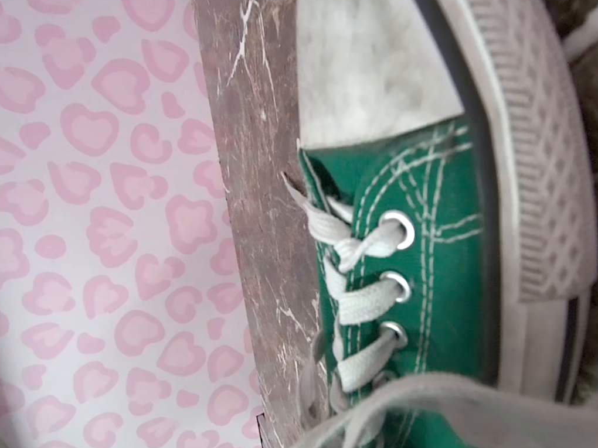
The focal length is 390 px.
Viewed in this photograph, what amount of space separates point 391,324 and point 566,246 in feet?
0.17

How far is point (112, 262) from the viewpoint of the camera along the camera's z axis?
25.83 inches

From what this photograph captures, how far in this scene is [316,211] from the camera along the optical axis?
0.12 meters

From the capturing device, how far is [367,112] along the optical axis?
0.09m

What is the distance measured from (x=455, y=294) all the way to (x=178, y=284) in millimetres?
647

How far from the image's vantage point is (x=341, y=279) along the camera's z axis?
11.6 cm

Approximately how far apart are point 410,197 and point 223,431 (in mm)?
748

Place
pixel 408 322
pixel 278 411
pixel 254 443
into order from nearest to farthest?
pixel 408 322
pixel 278 411
pixel 254 443

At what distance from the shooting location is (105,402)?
0.66 m

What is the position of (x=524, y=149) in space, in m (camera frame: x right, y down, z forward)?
(0.043, -0.013, 0.072)

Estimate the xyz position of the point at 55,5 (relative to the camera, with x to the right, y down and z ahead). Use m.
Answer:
(-0.329, -0.278, 0.621)

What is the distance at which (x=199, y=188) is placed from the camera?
0.68 m

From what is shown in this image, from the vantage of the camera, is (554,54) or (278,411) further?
(278,411)

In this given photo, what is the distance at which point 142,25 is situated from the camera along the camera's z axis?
2.133 ft

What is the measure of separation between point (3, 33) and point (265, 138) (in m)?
0.48

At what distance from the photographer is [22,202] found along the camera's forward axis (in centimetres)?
62.2

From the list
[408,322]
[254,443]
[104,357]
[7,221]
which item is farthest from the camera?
[254,443]

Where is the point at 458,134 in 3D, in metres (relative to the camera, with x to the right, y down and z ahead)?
(0.032, -0.016, 0.077)

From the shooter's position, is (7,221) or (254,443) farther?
(254,443)

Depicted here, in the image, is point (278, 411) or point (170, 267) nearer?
point (278, 411)

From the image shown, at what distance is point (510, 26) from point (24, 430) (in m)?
0.79

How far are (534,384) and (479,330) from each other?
0.02 meters

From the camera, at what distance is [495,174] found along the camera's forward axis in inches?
2.91
